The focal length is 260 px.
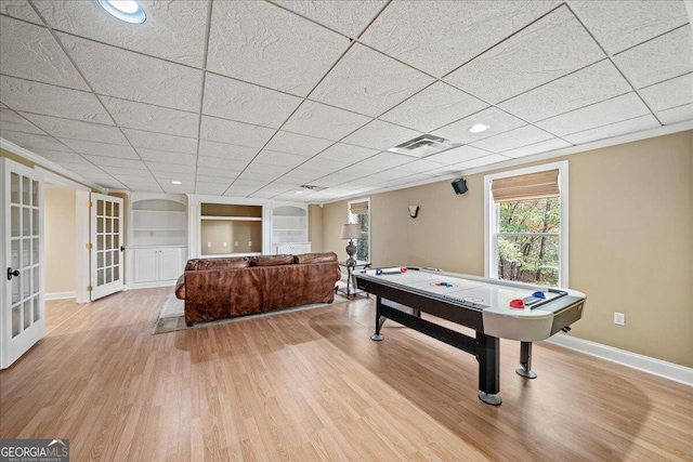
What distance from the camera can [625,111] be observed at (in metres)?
2.07

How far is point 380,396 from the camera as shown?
6.89ft

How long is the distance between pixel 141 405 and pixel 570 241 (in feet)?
14.4

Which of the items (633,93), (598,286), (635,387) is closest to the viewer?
(633,93)

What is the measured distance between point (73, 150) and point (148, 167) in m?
0.85

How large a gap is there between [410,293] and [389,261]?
3.07 metres

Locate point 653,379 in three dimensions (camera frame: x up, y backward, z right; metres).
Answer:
(-1.32, -2.33, 2.73)

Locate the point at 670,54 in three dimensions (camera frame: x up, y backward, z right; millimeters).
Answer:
(934, -1385, 1717)

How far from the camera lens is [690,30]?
3.99 ft

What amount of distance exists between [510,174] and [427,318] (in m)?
2.33

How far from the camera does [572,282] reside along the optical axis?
295 cm

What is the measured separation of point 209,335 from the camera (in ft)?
10.9

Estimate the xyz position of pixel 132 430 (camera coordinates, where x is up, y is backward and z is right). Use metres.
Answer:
(-1.32, -1.74, -1.42)

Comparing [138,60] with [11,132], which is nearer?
[138,60]

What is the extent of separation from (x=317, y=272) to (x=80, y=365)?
2.95 metres

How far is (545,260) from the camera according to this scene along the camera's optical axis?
10.8 ft

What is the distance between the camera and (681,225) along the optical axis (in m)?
2.30

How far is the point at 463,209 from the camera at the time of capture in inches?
160

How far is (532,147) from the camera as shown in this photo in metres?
2.95

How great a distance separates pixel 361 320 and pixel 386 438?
2.20 metres

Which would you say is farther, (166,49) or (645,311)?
(645,311)

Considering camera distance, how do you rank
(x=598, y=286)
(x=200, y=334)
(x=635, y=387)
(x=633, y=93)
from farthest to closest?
(x=200, y=334), (x=598, y=286), (x=635, y=387), (x=633, y=93)

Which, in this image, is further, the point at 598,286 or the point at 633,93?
the point at 598,286
